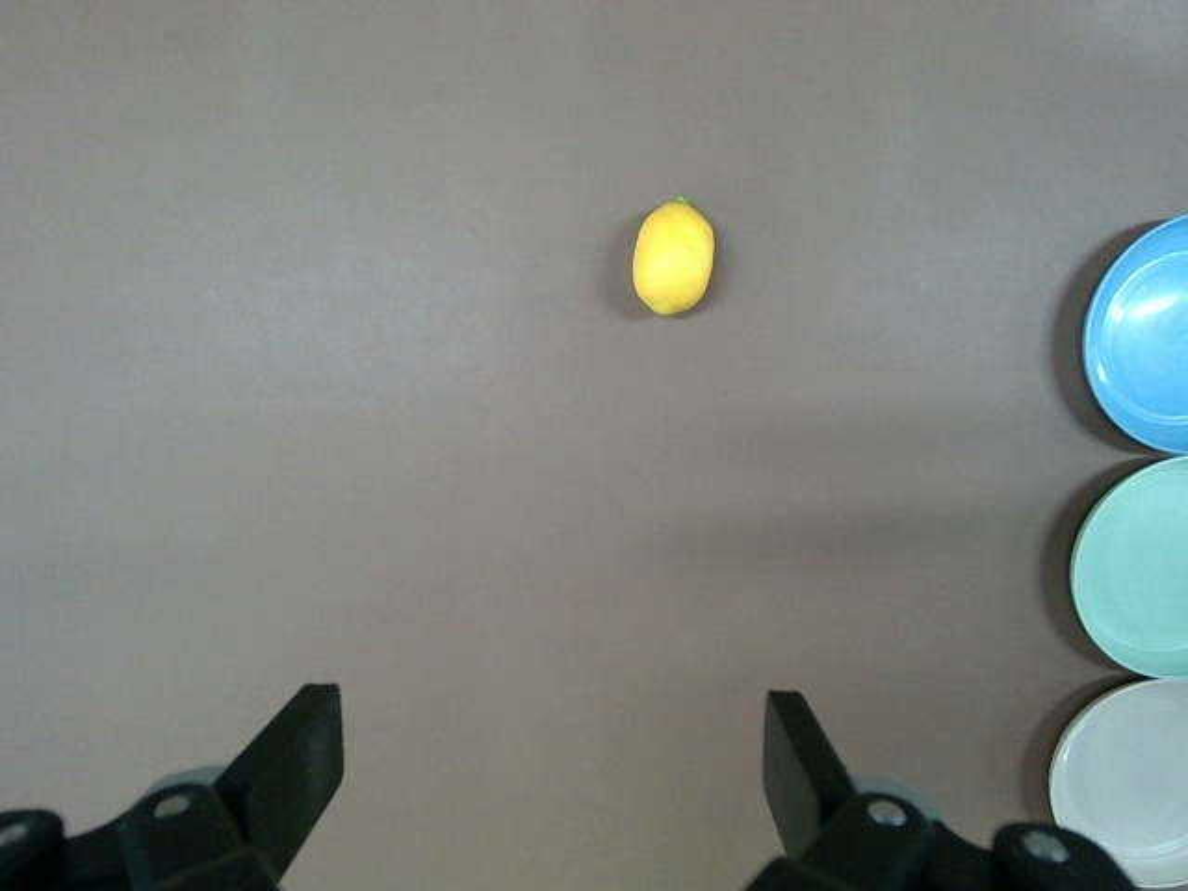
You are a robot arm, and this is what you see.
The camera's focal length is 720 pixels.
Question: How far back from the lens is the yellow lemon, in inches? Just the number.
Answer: 21.4

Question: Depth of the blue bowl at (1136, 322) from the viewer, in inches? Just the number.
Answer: 23.6

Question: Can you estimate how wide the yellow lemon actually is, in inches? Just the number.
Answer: 2.3

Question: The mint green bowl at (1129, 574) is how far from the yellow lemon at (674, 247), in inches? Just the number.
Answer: 19.5

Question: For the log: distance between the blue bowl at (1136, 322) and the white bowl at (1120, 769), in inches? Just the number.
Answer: 15.8

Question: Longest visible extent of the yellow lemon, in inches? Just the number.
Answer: 3.4

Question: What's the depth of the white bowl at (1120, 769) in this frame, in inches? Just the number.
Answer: 25.5

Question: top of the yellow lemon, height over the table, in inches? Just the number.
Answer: 2.3

